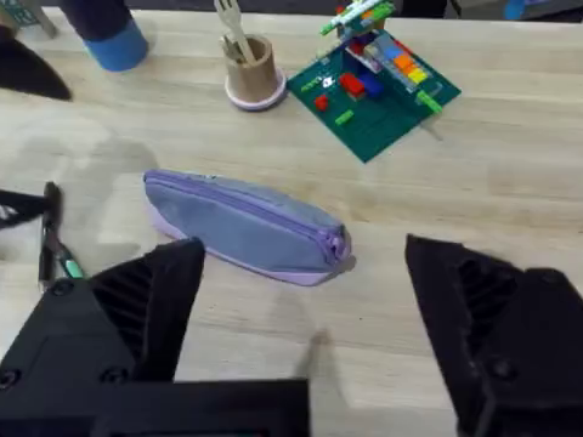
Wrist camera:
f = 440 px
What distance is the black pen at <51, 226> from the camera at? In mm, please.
530 millimetres.

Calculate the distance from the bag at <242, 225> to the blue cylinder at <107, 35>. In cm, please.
34.4 centimetres.

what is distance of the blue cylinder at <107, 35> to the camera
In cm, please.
57.2 centimetres.

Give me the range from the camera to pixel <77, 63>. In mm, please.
641 millimetres.

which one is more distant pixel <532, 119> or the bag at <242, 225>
Pixel <532, 119>.

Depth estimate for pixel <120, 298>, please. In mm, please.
141 millimetres.

